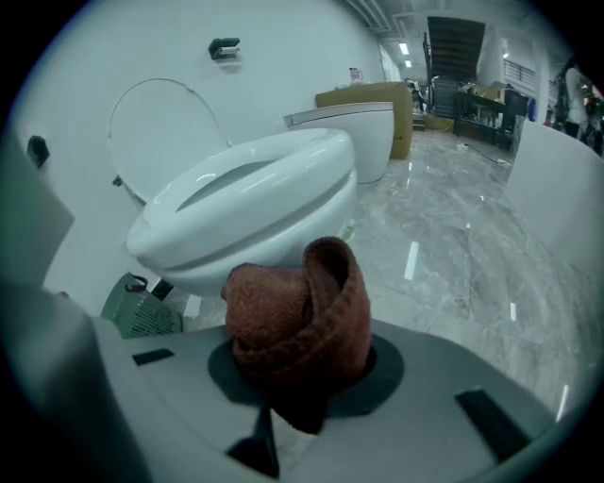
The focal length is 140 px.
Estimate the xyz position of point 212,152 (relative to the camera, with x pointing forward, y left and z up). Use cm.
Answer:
(36.9, 30.6, 28.7)

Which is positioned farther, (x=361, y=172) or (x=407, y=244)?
(x=361, y=172)

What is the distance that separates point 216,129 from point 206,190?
250 mm

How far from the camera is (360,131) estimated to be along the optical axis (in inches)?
24.23

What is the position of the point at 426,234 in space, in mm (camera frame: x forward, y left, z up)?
(495, -499, 25)

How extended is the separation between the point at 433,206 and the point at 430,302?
20.83 inches

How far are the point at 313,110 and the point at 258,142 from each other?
2.032 ft

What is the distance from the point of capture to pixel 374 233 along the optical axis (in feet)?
1.877

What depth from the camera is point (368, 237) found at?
56.6cm

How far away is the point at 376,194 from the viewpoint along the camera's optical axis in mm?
758

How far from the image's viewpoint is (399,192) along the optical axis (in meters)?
0.723

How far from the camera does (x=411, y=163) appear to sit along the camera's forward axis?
3.170ft

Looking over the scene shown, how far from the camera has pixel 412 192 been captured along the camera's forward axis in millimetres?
696

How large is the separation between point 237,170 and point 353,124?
0.656 meters

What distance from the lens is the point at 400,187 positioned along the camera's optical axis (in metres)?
0.756

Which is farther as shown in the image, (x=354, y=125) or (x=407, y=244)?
(x=354, y=125)

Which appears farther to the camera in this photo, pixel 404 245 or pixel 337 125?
pixel 337 125

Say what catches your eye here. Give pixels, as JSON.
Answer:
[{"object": "bunched red-brown cloth", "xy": [296, 317]}]
